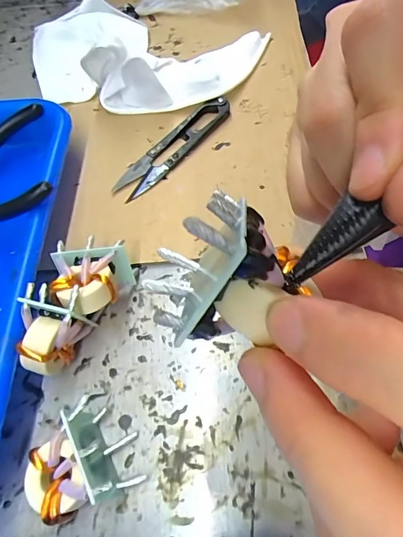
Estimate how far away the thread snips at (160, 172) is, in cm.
27.9
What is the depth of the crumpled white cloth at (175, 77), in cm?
30.0
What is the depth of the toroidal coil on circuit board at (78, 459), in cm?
17.4
